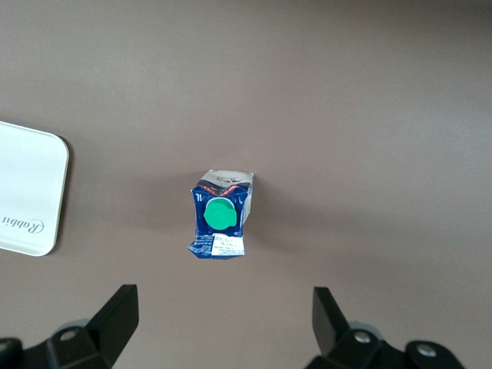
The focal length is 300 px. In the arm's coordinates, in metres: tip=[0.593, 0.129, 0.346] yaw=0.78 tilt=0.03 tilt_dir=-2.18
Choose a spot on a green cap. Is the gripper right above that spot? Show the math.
Green cap: at (219, 214)
Where the gripper would land: (240, 226)
Offset right in the image ≈ -0.020 m
Offset up in the image ≈ 0.014 m
Image right, in the arm's axes = (cos(yaw), sin(yaw)) = (cos(0.78), sin(0.78)) = (0.711, 0.703)
Image up, in the arm's axes = (-sin(yaw), cos(yaw)) = (-0.703, 0.711)
Move = offset right × image right + offset up × image up = -0.020 × (0.711, 0.703) + 0.014 × (-0.703, 0.711) = (-0.024, -0.004) m
Target = tip + move = (0.593, 0.129) + (-0.024, -0.004) = (0.569, 0.125) m
Distance to move = √((-0.024)² + (-0.004)²) = 0.024 m
Lined up (within 0.02 m)? 0.024 ≥ 0.02, so no
